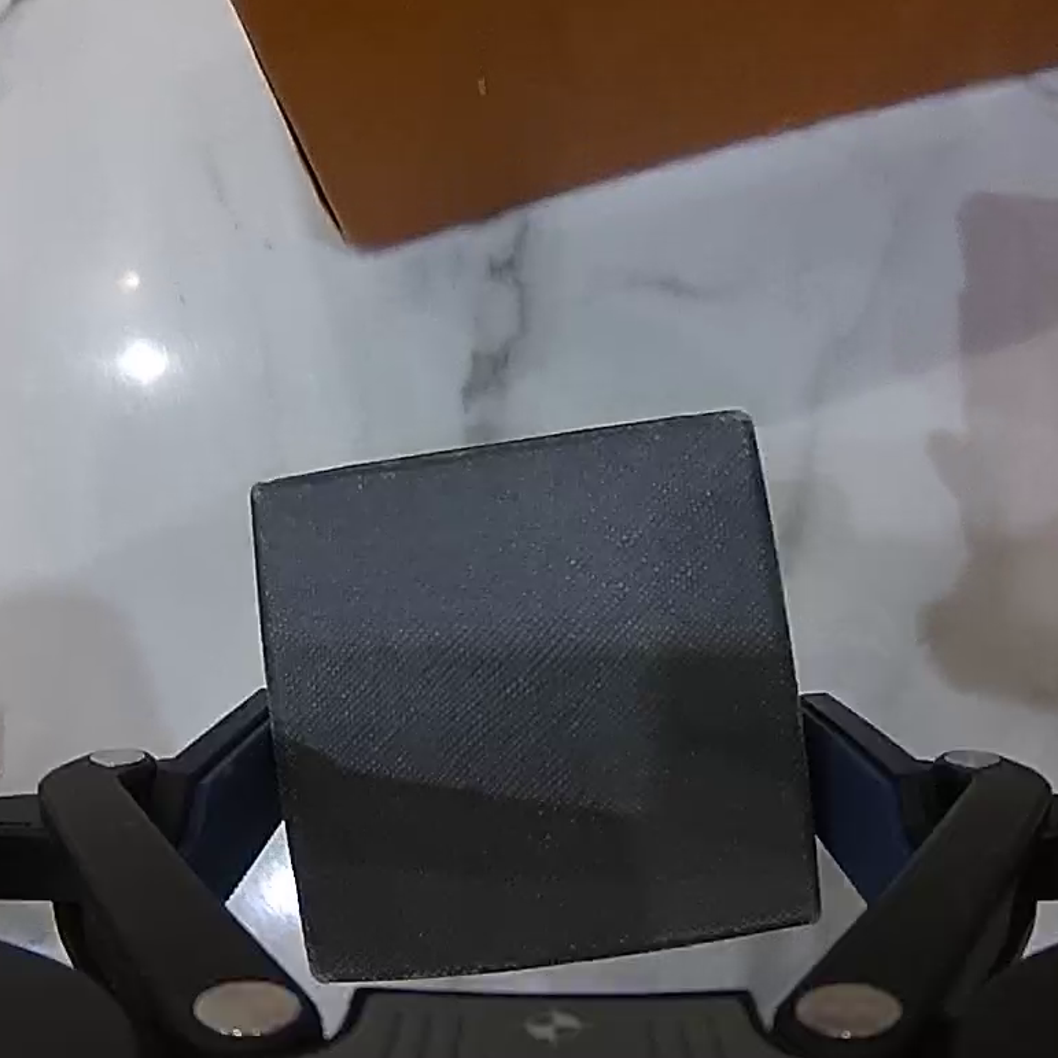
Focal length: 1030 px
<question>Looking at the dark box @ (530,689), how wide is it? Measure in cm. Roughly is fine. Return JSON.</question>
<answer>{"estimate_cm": 6}</answer>
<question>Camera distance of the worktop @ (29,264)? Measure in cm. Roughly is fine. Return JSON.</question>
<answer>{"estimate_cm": 25}</answer>
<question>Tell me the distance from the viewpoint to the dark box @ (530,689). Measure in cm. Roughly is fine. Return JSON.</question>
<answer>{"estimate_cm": 12}</answer>
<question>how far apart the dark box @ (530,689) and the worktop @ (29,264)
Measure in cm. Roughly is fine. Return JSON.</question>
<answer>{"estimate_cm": 21}</answer>
